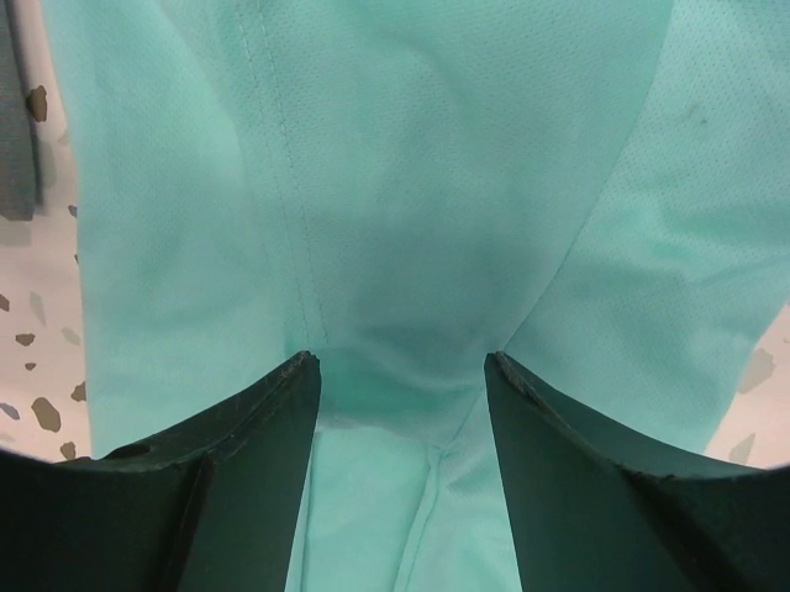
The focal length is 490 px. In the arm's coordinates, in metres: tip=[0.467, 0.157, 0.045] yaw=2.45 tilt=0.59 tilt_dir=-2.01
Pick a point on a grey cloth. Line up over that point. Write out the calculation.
Grey cloth: at (17, 160)
Spot straight below the gripper: (411, 335)
Offset right in the image ~ -0.141 m
Offset up in the image ~ 0.060 m
Image right, in the arm's axes = (cos(yaw), sin(yaw)) = (cos(2.45), sin(2.45)) = (-0.770, 0.638)
Image up, in the arm's axes = (-sin(yaw), cos(yaw)) = (-0.638, -0.770)
Move = offset right * image right + offset up * image up = -0.141 * (-0.770, 0.638) + 0.060 * (-0.638, -0.770) = (0.070, -0.136) m
Goal = tip + move = (0.467, 0.157) + (0.070, -0.136) = (0.537, 0.021) m
Length of the move = sqrt(0.070**2 + (-0.136)**2) = 0.153 m
Already lined up (within 0.02 m)? 0.153 >= 0.02, so no
